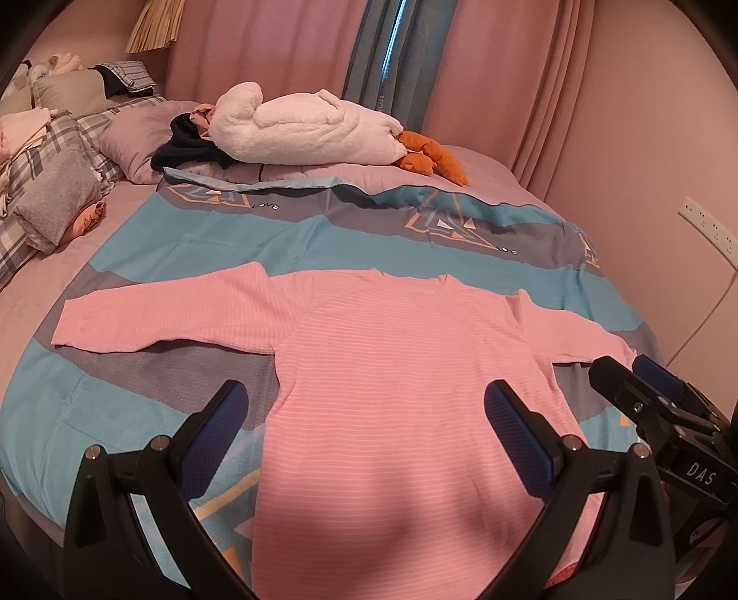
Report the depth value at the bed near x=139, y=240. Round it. 37 centimeters.
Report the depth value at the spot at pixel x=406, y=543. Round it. 16 centimeters.
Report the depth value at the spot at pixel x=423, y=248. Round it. 55 centimeters.
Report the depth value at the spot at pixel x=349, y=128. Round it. 60 centimeters.
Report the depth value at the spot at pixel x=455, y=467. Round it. 23 centimeters.
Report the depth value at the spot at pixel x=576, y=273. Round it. 60 centimeters.
